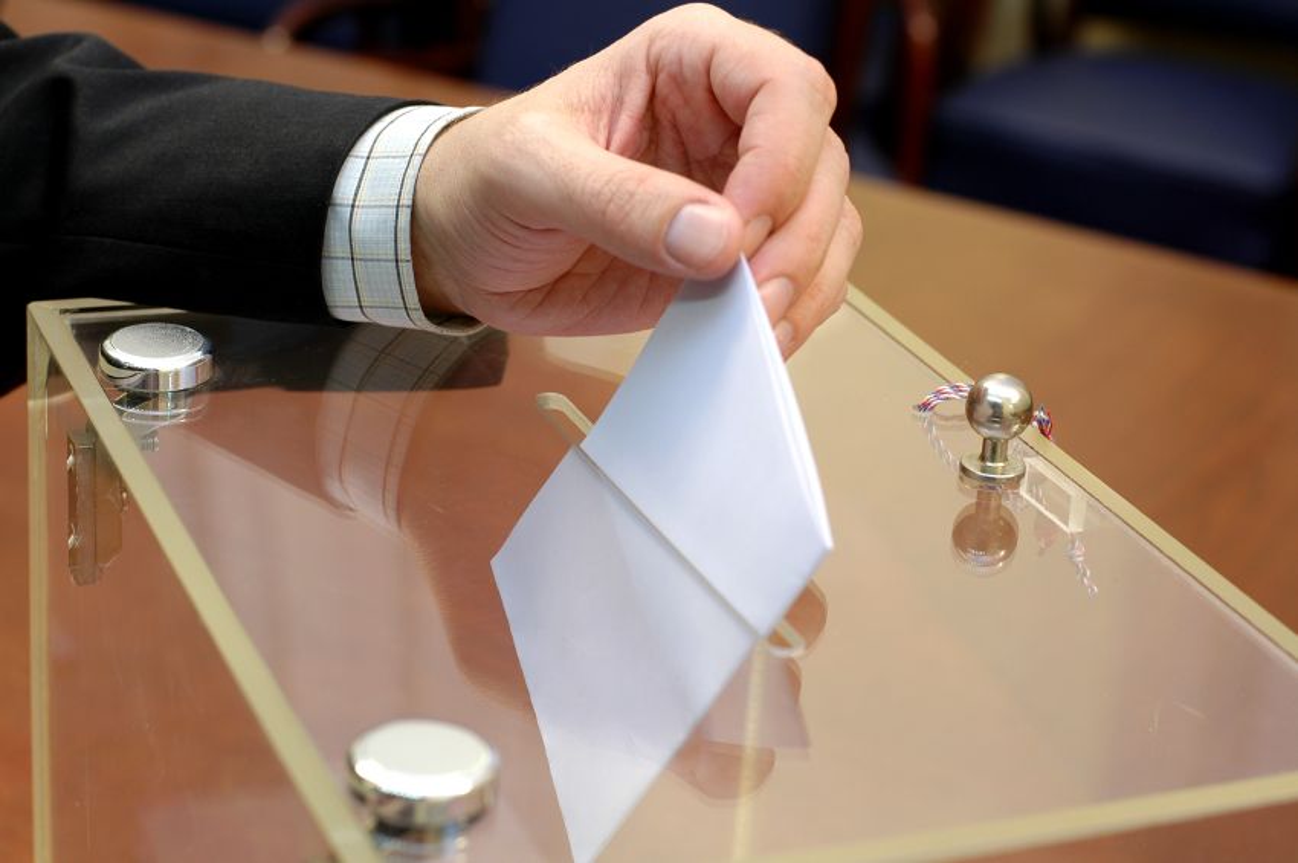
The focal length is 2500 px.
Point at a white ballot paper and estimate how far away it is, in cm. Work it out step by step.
Position in the image: (661, 555)
Edges: (574, 857), (749, 271)
Size in pixels = sqrt((749 - 574)^2 + (857 - 271)^2) = 612 px
Real size: about 17.3 cm
Distance from the camera = focal length * real size / size in pixels = 2500 * 17.3 / 612 = 70.7 cm
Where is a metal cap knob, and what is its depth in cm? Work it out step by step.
Position in the image: (423, 776)
Edges: (350, 770), (497, 781)
Size in pixels = sqrt((497 - 350)^2 + (781 - 770)^2) = 147 px
Real size: about 3.8 cm
Distance from the camera = focal length * real size / size in pixels = 2500 * 3.8 / 147 = 64.6 cm
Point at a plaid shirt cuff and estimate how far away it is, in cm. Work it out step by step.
Position in the image: (382, 225)
Edges: (373, 319), (394, 112)
Size in pixels = sqrt((394 - 373)^2 + (319 - 112)^2) = 208 px
Real size: about 7.4 cm
Distance from the camera = focal length * real size / size in pixels = 2500 * 7.4 / 208 = 88.9 cm
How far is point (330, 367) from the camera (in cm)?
87.0
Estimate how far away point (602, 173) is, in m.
0.777
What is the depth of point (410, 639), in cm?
71.3
